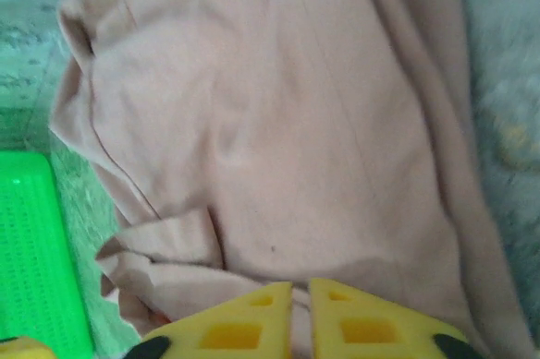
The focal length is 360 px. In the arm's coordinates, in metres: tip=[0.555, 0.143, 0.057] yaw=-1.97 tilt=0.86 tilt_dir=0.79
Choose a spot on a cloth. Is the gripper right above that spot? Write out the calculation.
Cloth: pixel (228, 68)
Where the gripper would land: (354, 270)
Error right in the image ≈ -0.064 m
Error up in the image ≈ 0.064 m
Image right, in the arm's axes = (cos(yaw), sin(yaw)) = (cos(-1.97), sin(-1.97)) = (-0.389, -0.921)
Image up, in the arm's axes = (-sin(yaw), cos(yaw)) = (0.921, -0.389)
Move = error right × image right + error up × image up = -0.064 × (-0.389, -0.921) + 0.064 × (0.921, -0.389) = (0.084, 0.034) m
Target = tip + move = (0.555, 0.143) + (0.084, 0.034) = (0.639, 0.177) m
Distance to move = √(0.084² + 0.034²) = 0.091 m
Lined up (within 0.02 m)? 0.091 ≥ 0.02, so no
